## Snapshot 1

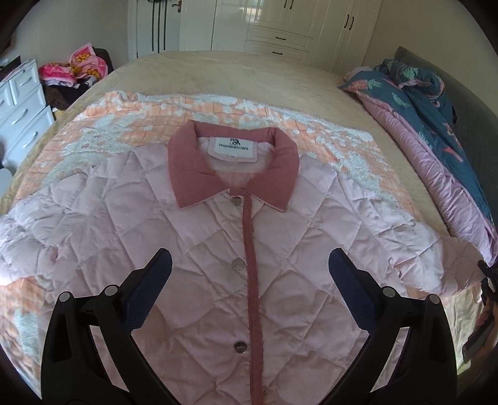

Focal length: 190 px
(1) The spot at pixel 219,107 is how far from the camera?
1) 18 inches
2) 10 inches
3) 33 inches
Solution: 1
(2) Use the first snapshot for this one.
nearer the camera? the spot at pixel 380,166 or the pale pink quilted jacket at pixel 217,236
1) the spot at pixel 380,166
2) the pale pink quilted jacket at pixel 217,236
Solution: 2
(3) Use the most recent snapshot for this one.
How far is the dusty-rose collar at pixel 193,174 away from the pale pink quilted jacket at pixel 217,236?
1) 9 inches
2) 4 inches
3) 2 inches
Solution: 2
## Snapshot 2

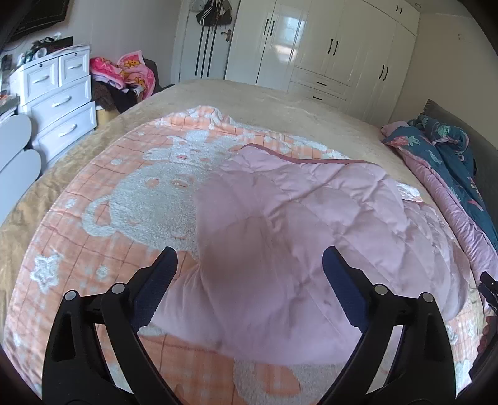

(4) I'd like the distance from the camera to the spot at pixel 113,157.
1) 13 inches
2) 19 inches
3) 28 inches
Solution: 1
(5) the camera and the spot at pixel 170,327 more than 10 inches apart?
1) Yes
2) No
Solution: 2
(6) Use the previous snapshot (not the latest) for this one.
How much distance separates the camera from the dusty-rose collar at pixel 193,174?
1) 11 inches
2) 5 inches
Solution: 1
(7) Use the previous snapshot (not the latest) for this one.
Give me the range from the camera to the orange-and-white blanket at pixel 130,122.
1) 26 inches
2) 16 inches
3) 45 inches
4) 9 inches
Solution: 2
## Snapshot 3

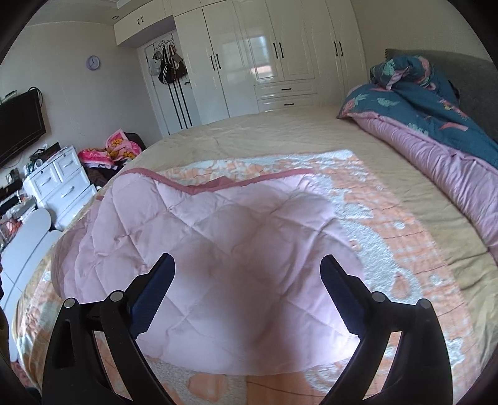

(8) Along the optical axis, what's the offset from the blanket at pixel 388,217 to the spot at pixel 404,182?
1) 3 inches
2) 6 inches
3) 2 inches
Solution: 1
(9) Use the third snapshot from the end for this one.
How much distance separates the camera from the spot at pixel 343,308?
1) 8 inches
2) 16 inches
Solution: 1
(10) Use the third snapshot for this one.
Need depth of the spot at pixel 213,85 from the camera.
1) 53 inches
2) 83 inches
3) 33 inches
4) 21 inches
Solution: 2
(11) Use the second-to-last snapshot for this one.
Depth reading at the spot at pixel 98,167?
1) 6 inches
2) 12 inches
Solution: 2
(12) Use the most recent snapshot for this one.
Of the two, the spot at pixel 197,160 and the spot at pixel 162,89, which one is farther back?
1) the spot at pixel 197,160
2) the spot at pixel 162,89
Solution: 2
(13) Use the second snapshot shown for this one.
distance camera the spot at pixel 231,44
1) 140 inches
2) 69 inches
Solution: 2
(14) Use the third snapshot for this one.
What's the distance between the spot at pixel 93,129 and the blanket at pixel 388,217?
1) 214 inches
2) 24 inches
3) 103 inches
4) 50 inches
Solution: 3
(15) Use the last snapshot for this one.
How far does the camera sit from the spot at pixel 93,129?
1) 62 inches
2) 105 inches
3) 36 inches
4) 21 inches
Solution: 1
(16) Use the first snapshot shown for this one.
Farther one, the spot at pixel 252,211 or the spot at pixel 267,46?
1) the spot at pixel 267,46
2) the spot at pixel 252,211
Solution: 1
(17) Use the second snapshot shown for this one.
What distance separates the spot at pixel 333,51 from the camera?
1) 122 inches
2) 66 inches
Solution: 2
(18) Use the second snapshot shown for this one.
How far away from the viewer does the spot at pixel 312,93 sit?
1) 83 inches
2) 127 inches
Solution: 1
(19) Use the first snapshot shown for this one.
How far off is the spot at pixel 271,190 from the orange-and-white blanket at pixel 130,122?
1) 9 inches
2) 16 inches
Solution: 2
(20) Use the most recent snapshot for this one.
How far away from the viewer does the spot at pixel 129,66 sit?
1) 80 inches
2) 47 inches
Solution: 1
